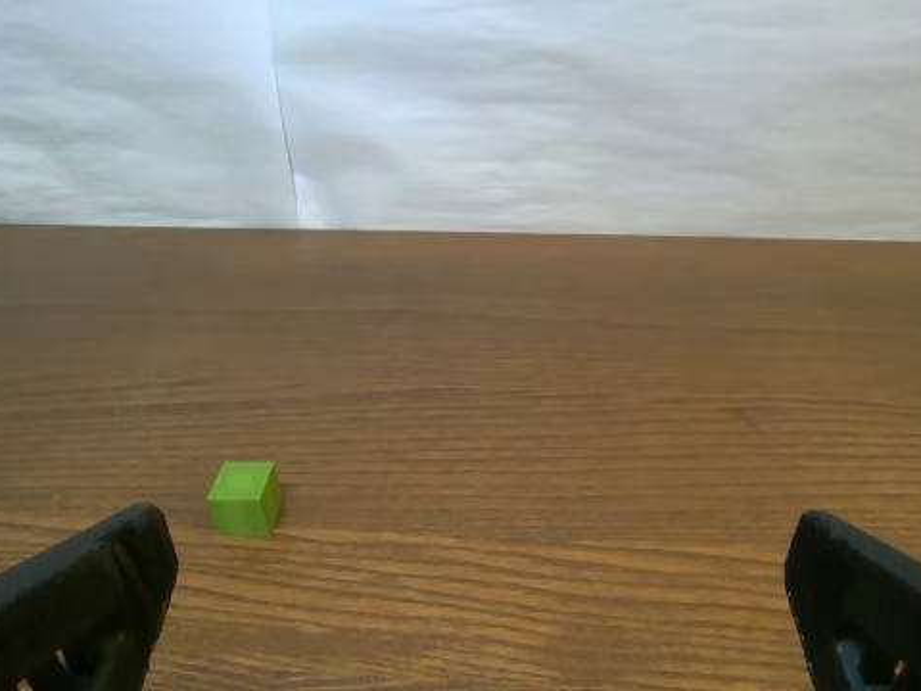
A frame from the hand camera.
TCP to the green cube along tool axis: 16.1 cm
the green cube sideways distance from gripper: left 11.6 cm
